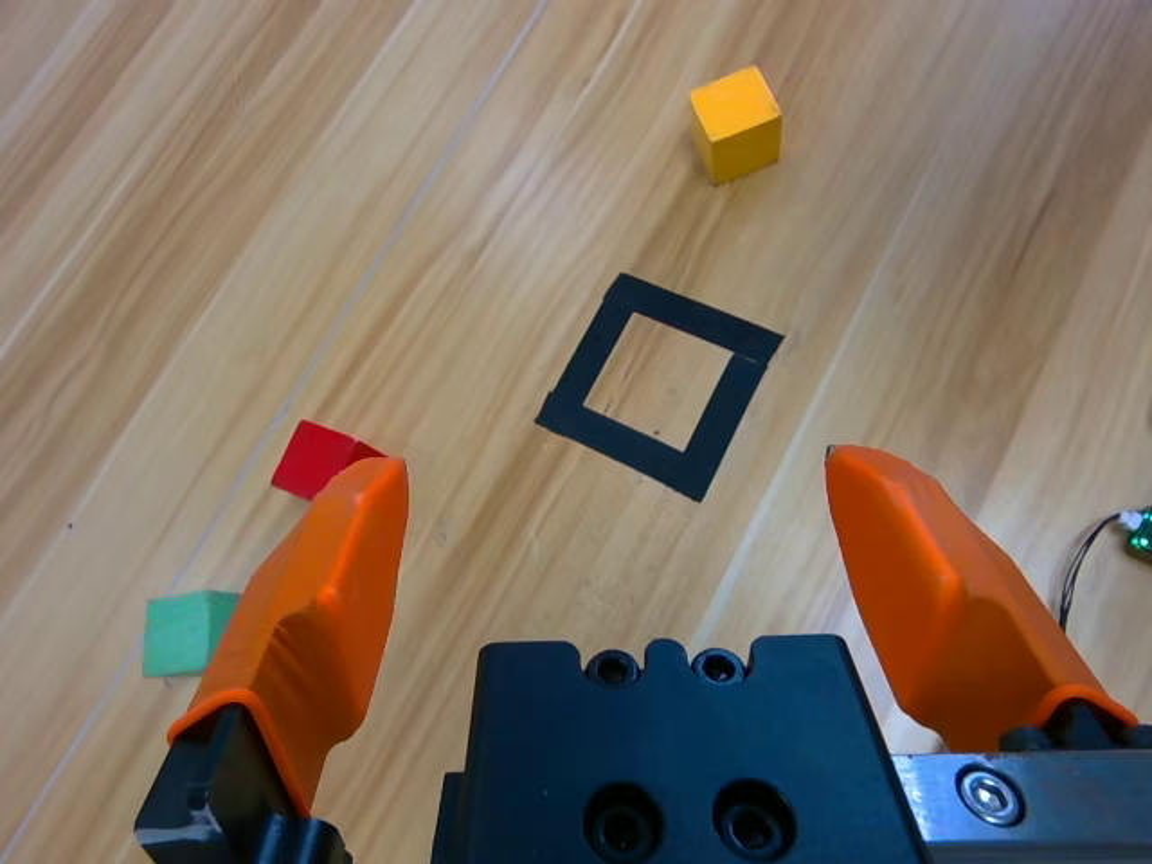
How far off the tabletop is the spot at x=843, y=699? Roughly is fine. The spot at x=843, y=699 is 28 cm above the tabletop.
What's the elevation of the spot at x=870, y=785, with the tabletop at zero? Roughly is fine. The spot at x=870, y=785 is 28 cm above the tabletop.
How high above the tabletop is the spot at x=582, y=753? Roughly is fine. The spot at x=582, y=753 is 29 cm above the tabletop.
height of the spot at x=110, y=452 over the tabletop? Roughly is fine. The spot at x=110, y=452 is 0 cm above the tabletop.
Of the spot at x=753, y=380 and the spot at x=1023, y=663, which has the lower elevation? Of the spot at x=753, y=380 and the spot at x=1023, y=663, the spot at x=753, y=380 is lower.
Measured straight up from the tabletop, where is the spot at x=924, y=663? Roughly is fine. The spot at x=924, y=663 is 25 cm above the tabletop.
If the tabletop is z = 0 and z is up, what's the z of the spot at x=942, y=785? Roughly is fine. Measured up from the tabletop, the spot at x=942, y=785 is at 28 cm.
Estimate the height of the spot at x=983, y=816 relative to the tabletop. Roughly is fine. The spot at x=983, y=816 is 28 cm above the tabletop.
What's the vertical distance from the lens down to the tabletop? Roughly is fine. The camera is 36 cm above the tabletop.
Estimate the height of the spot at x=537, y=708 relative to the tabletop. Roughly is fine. The spot at x=537, y=708 is 28 cm above the tabletop.
